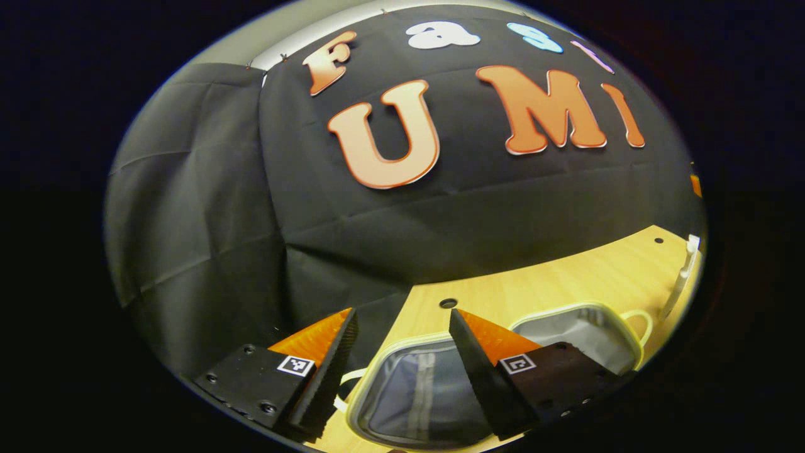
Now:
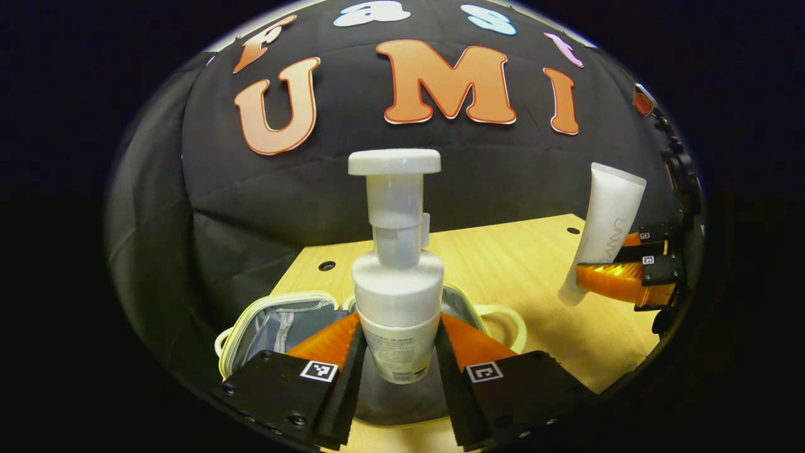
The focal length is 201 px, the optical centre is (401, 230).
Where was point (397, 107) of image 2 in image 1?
[516, 137]
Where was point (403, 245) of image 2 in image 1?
moved
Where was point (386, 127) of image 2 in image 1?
[508, 158]
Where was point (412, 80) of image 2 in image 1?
[521, 108]
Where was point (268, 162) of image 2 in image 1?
[382, 196]
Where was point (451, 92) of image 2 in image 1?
[555, 119]
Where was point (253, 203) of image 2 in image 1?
[362, 240]
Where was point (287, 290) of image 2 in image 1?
[410, 330]
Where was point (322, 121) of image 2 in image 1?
[443, 152]
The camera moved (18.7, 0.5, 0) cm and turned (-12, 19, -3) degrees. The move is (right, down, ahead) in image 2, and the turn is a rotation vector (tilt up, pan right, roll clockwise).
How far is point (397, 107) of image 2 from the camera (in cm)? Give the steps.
Same point in image 1: (516, 137)
Lens distortion: too large to triangulate
Depth ≈ 42.3 cm
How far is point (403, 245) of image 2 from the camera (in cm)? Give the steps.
Same point in image 1: it moved, so can't triangulate
Depth ≈ 8.8 cm
